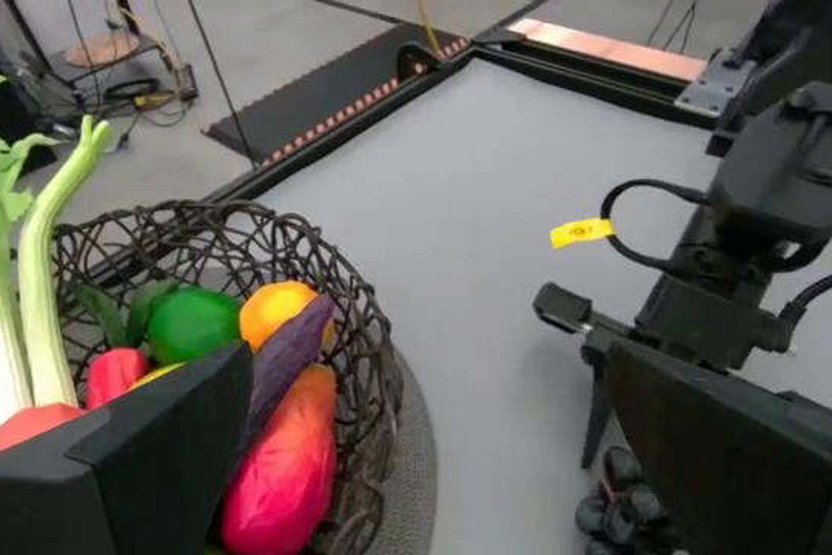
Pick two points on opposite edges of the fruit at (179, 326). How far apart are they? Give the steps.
True span ≈ 6.4 cm
Edge pixels: (148, 340), (237, 302)
Span in the image = √((237 - 148)² + (340 - 302)²) = 97 px
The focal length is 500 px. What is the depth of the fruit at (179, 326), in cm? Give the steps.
Distance = focal length × true span / span in the image = 500 × 6.4 / 97 = 33.0 cm
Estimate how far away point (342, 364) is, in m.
0.350
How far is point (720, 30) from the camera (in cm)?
259.6
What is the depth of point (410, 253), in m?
0.467
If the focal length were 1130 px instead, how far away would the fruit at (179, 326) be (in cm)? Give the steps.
Distance = focal length × true span / span in the image = 1130 × 6.4 / 97 = 74.6 cm
